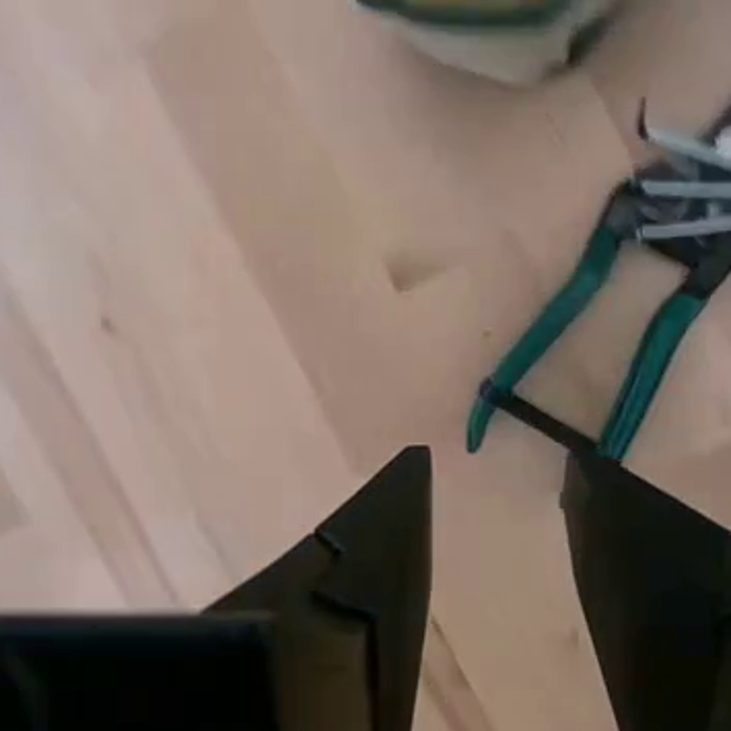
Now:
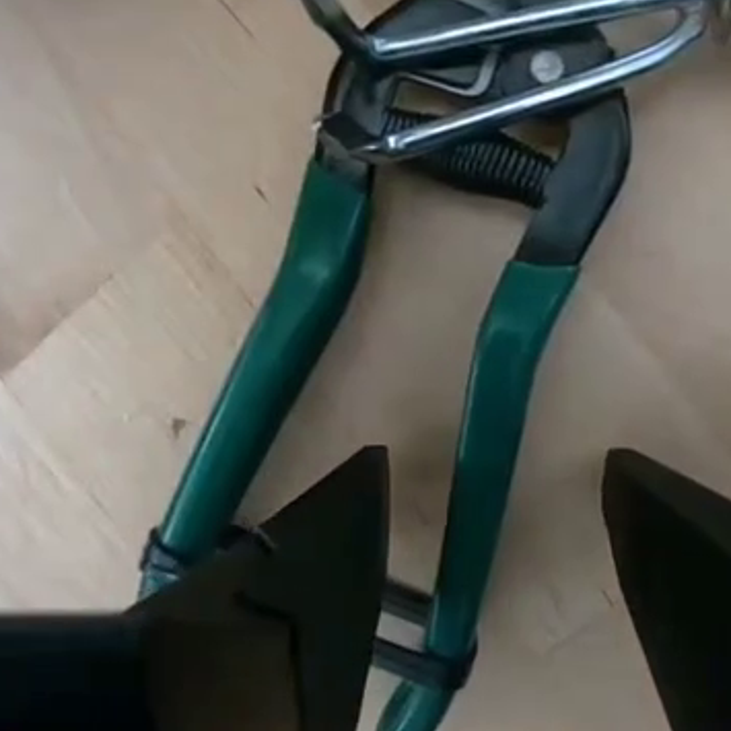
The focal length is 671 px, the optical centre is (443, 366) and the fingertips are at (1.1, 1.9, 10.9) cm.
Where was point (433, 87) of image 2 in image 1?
[660, 208]
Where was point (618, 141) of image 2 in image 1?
out of view
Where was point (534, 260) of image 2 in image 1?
[688, 293]
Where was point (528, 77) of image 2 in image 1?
[703, 213]
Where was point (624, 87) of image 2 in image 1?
out of view
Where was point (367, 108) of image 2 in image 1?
[627, 211]
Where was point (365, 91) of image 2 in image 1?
[627, 203]
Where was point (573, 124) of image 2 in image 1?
[718, 237]
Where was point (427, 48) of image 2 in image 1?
[661, 195]
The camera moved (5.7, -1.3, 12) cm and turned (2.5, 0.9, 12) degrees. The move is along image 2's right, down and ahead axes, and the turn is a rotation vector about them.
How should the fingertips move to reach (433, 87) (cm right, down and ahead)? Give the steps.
Same point in image 1: (660, 208)
Lens distortion: small
With the camera's turn undone = (660, 208) rotated by (-2.5, -0.9, -12) degrees = (612, 199)
Shift in x = 612 − 433 = 179 px
Pixels from centre = 612 − 443 = 169 px
Depth = (focal length × move right − pixels from centre × move ahead) / shift = (671 × 5.7 − 169 × 12) / 179 = (3824.7 − 2028) / 179 = 1796.7 / 179 = 10.0 cm
Right of the camera = (x − centre x) × depth / focal length = (433 − 443) × 10.0 / 671 = -0.1 cm
Down from the camera = (y − centre y) × depth / focal length = (87 − 366) × 10.0 / 671 = -4.2 cm
From the fingertips = (right, down, depth) − fingertips = (-0.1, -4.2, 10.0) − (1.1, 1.9, 10.9) = (-1.2, -6.1, -0.9) cm
Would closing now pinch that exact spot? no
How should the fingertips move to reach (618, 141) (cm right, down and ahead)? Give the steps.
Same point in image 1: out of view, so can't triangulate
Depth ≈ 9.6 cm
Right of the camera = (x − centre x) × depth / focal length = (618 − 443) × 9.6 / 671 = 2.5 cm
Down from the camera = (y − centre y) × depth / focal length = (141 − 366) × 9.6 / 671 = -3.2 cm
From the fingertips = (right, down, depth) − fingertips = (2.5, -3.2, 9.6) − (1.1, 1.9, 10.9) = (1.4, -5.1, -1.3) cm
Would closing now pinch that exact spot? no
